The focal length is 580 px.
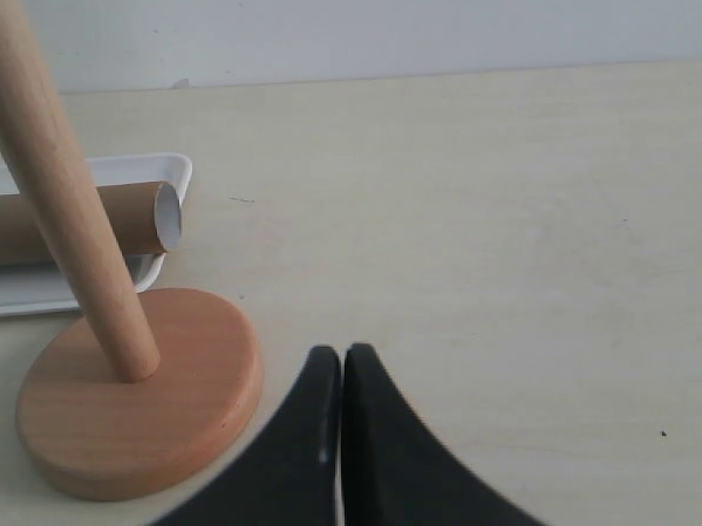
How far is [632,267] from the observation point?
377mm

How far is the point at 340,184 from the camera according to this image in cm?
48.1

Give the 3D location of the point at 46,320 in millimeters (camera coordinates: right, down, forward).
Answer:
(-198, 37, 380)

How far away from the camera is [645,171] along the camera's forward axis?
46.0cm

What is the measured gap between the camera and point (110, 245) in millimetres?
254

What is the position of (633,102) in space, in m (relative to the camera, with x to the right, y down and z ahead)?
(0.269, -0.153, 0.550)

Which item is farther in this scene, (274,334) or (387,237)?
(387,237)

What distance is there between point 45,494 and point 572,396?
10.50 inches

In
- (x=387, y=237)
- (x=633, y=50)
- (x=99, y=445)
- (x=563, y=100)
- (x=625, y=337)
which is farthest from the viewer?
(x=633, y=50)

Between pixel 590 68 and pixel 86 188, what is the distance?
56.1cm

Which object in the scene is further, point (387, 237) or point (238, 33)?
point (238, 33)

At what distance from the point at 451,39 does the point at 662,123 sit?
0.744ft

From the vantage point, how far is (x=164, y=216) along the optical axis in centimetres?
39.3

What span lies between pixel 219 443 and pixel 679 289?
28.3 centimetres

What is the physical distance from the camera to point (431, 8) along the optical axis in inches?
23.30

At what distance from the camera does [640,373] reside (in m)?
0.315

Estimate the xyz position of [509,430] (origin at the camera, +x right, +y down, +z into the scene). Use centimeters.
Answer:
(7.8, 8.3, 29.4)

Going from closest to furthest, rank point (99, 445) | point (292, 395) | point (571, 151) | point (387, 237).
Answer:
point (292, 395) → point (99, 445) → point (387, 237) → point (571, 151)

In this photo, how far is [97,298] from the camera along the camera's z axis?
0.861ft

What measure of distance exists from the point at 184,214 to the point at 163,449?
0.228 m

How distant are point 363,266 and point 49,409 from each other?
0.202 m

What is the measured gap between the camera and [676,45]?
608 mm

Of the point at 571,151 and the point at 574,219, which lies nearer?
the point at 574,219
